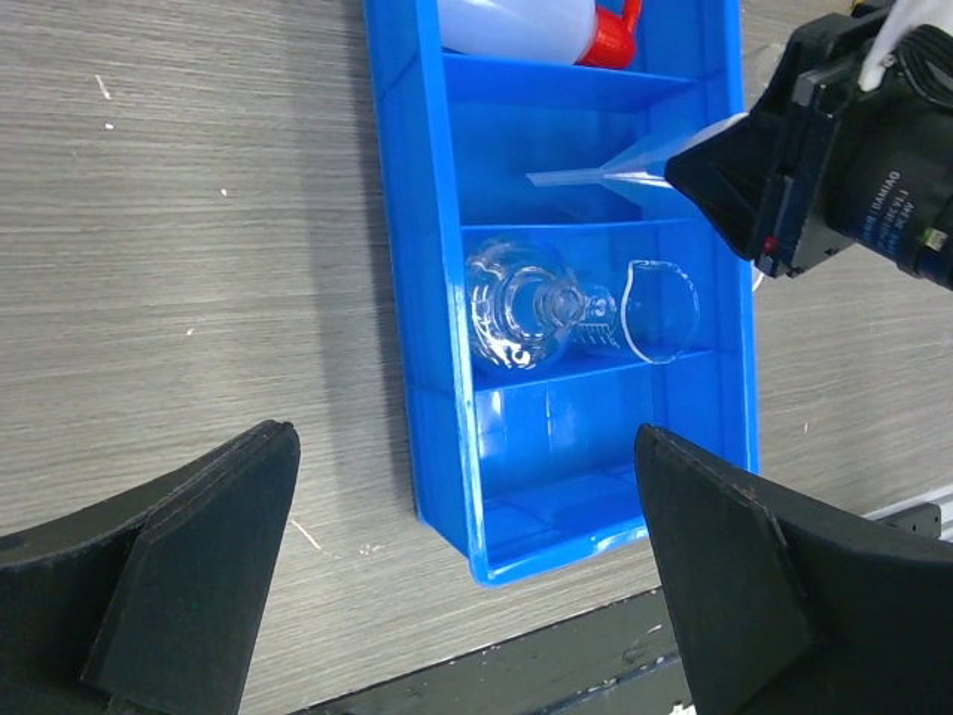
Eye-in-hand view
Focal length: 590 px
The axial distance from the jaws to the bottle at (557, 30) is 257 mm.
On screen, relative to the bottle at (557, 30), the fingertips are lower.
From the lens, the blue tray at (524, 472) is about 380 mm away.
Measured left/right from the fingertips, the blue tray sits 35 mm right.
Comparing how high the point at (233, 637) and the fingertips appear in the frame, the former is lower.
